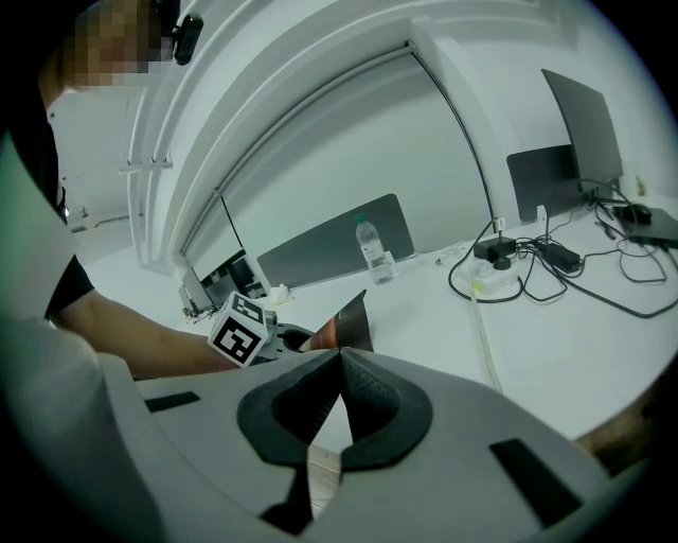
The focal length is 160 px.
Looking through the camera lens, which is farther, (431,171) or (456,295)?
(431,171)

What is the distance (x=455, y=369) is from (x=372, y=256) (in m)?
0.350

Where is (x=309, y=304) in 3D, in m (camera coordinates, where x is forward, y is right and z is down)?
(0.584, -0.117, 0.132)

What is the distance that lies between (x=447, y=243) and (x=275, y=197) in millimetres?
1095

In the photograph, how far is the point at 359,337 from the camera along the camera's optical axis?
0.240m

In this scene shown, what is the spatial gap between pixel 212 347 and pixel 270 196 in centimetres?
109.3

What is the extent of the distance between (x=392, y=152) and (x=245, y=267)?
153.4cm

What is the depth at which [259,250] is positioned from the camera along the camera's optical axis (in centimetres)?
124.8

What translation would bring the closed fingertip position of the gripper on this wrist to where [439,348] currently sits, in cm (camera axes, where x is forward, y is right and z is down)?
(9.9, 15.5, 6.6)

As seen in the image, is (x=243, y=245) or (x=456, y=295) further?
(x=243, y=245)

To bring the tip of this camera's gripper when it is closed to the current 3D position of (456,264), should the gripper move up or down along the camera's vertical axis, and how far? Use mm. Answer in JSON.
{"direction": "up", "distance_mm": 65}

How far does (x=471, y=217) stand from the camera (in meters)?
0.643

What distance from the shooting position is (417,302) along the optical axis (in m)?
0.332

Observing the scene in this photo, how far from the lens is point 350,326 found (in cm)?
25.3

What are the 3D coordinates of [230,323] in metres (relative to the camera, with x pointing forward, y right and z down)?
(0.175, -0.141, 0.069)

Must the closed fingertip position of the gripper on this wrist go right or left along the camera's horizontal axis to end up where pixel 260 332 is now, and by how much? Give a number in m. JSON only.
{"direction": "left", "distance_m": 0.098}

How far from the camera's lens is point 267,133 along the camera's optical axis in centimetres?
80.6

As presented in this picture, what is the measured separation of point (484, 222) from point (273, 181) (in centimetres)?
127.2

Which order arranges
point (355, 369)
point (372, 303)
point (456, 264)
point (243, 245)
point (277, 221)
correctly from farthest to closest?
point (243, 245), point (277, 221), point (372, 303), point (456, 264), point (355, 369)

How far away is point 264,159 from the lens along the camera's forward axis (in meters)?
0.920

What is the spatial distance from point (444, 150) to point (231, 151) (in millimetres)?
1324

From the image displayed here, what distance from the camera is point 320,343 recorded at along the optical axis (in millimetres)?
251

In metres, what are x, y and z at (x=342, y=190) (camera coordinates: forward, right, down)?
(0.832, 0.008, -0.439)

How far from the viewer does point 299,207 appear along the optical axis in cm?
96.7

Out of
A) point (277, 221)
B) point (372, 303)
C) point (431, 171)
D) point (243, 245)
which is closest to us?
point (372, 303)

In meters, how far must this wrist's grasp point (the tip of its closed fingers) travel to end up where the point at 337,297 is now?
0.440

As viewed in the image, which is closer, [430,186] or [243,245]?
[430,186]
